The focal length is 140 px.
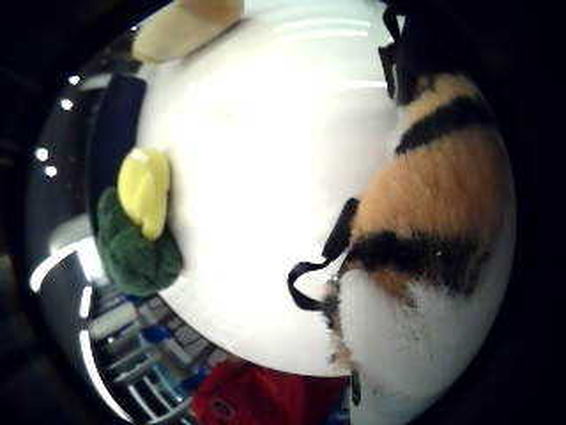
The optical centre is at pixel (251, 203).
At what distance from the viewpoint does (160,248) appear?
0.108 meters

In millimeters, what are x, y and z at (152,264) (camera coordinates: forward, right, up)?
(98, -87, -55)

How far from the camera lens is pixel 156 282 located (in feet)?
0.334

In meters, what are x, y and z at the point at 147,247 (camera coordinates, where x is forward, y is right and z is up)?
(0.095, -0.088, -0.037)

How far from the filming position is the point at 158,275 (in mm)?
103

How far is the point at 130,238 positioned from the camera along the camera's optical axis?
86 mm

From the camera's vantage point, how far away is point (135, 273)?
0.279ft

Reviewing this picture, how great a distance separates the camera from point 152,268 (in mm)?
98

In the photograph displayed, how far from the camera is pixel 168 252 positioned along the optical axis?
0.114 meters

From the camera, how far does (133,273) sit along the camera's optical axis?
84 millimetres

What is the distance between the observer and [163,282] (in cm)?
10.7
